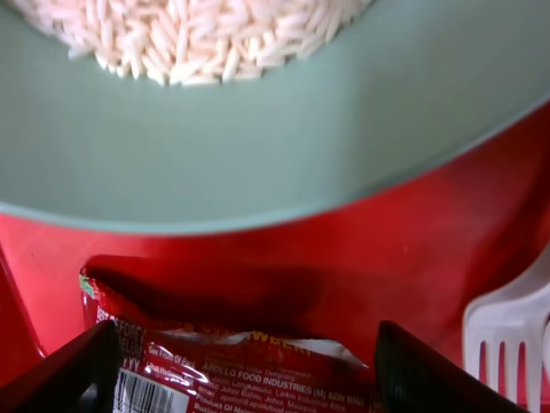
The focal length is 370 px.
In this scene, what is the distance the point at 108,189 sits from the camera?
51 millimetres

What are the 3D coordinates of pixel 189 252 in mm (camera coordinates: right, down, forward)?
(-24, 13, 102)

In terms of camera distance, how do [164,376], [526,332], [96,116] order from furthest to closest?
[526,332] > [164,376] > [96,116]

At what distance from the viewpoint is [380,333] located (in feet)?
0.305

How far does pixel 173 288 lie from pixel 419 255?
72mm

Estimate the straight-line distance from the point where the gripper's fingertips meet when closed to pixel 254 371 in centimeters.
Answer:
0.8

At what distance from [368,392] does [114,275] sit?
7.6 cm

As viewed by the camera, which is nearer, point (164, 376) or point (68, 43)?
point (68, 43)

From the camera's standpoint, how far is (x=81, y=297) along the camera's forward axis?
0.107 metres

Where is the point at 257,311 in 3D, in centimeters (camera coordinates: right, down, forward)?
(-0.6, 3.2, 11.4)

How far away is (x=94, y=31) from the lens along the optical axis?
6.6 cm

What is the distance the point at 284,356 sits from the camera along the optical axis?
0.095 meters

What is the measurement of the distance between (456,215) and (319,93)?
61mm

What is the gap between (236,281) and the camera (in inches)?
4.25

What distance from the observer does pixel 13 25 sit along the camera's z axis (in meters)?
0.064

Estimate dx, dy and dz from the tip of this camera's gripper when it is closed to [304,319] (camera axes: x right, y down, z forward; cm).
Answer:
(1.6, 0.1, 2.2)

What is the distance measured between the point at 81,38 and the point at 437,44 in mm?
61

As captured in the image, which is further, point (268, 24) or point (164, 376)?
point (164, 376)

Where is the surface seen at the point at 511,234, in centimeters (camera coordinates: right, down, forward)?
(6.4, 0.8, 10.4)

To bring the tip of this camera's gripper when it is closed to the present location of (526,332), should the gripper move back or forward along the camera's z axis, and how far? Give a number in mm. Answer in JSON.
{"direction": "forward", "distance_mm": 19}

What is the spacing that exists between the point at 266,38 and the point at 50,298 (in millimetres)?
98

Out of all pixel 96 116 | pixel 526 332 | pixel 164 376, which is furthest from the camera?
pixel 526 332

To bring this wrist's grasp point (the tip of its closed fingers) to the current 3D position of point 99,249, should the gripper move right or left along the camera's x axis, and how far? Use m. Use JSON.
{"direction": "left", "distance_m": 0.042}

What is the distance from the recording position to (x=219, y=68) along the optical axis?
70mm

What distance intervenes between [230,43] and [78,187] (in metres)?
0.038

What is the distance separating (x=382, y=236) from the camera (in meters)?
0.105

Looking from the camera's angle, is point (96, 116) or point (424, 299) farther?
point (424, 299)
